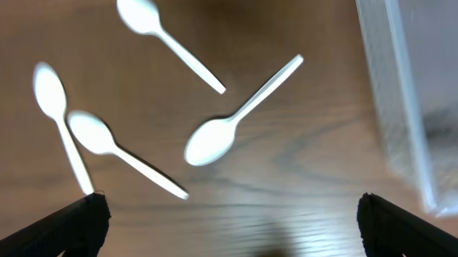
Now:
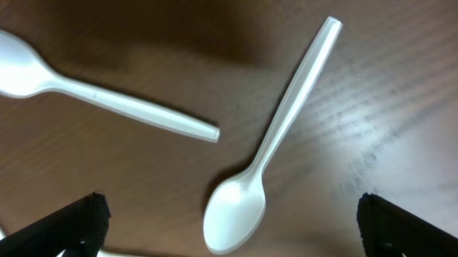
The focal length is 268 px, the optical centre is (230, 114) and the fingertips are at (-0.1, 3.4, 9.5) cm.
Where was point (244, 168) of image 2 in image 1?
[226, 119]
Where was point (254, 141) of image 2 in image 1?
[238, 105]
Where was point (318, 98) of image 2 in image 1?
[277, 96]
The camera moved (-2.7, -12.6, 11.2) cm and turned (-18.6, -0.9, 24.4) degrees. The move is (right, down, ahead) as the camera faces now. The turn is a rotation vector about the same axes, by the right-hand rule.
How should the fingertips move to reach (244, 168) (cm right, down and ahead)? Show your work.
Same point in image 1: (226, 119)
Lens distortion: small
Without the rotation = (226, 119) rotated by (18.6, 0.9, -24.4) degrees = (214, 33)
Disparity in y = 33 - 168 = -135 px
Pixels from centre = 33 - 114 = -81 px
Depth = (focal length · move down - pixels from centre · move ahead) / disparity = (268 · (-12.6) - (-81) · 11.2) / (-135) = (-3376.8 - (-907.2)) / (-135) = -2469.6 / (-135) = 18.3 cm
Right of the camera = (x - centre x) · depth / focal length = (244 - 230) · 18.3 / 268 = 1.0 cm
Down from the camera = (y - centre y) · depth / focal length = (168 - 114) · 18.3 / 268 = 3.7 cm
Offset = (right, down, depth) - fingertips = (1.0, 3.7, 18.3) - (-0.1, 3.4, 9.5) = (1.1, 0.3, 8.8) cm
Between the fingers? no
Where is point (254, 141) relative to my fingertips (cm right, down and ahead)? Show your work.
Same point in image 1: (238, 105)
Lens distortion: small
Without the rotation = (238, 105) rotated by (18.6, 0.9, -24.4) degrees = (219, 13)
Disparity in y = 13 - 141 = -128 px
Pixels from centre = 13 - 114 = -101 px
Depth = (focal length · move down - pixels from centre · move ahead) / disparity = (268 · (-12.6) - (-101) · 11.2) / (-128) = (-3376.8 - (-1131.2)) / (-128) = -2245.6 / (-128) = 17.5 cm
Right of the camera = (x - centre x) · depth / focal length = (254 - 230) · 17.5 / 268 = 1.6 cm
Down from the camera = (y - centre y) · depth / focal length = (141 - 114) · 17.5 / 268 = 1.8 cm
Offset = (right, down, depth) - fingertips = (1.6, 1.8, 17.5) - (-0.1, 3.4, 9.5) = (1.7, -1.6, 8.0) cm
Between the fingers? no
